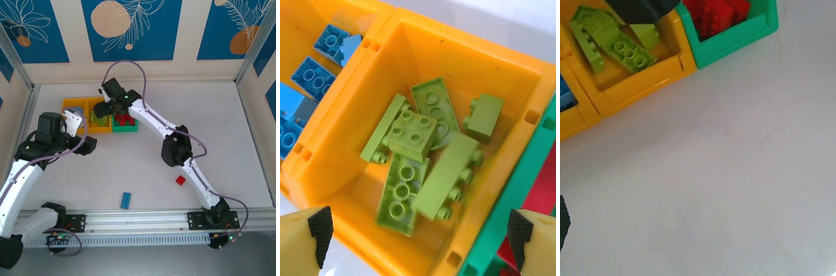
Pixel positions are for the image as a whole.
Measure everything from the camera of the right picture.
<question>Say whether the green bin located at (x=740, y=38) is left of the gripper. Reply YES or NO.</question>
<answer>NO</answer>
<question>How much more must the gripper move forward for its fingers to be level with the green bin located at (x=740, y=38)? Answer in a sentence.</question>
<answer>The along-axis distance from the fingertips to the green bin located at (x=740, y=38) works out to 269 mm.</answer>
